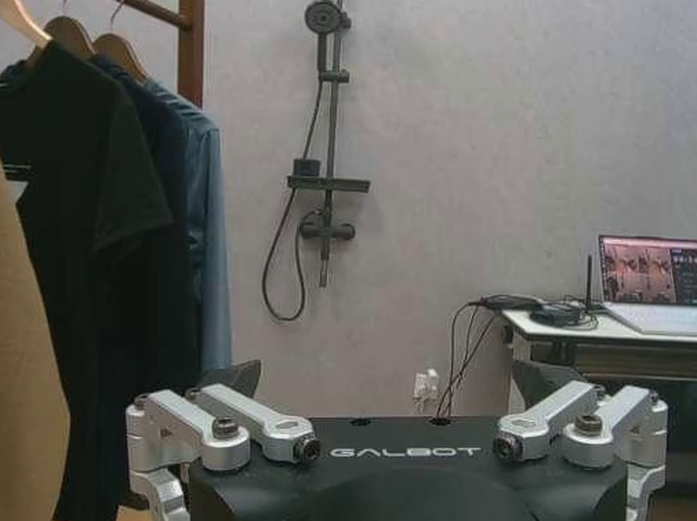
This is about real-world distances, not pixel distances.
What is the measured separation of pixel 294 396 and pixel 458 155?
105.3 cm

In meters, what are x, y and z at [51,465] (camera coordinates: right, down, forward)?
(-0.283, 0.196, 0.529)

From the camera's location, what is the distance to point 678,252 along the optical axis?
5.788 ft

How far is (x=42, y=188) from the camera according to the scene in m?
0.730

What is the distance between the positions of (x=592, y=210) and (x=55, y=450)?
1.845 metres

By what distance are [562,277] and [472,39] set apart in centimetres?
90.3

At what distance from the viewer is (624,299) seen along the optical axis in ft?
5.639

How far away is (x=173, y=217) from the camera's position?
0.755 metres

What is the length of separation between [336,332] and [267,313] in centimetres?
25.8

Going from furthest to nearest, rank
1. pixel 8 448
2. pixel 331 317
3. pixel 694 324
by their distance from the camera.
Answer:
pixel 331 317 > pixel 694 324 > pixel 8 448

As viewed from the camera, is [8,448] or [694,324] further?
[694,324]

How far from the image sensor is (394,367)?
2.001 metres

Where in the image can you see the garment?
[206, 240]

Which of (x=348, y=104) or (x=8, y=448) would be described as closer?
(x=8, y=448)

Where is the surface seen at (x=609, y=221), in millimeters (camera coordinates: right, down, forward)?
(937, -141, 1930)

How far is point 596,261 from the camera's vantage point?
1942mm

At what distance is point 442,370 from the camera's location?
2000mm

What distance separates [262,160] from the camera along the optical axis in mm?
1912
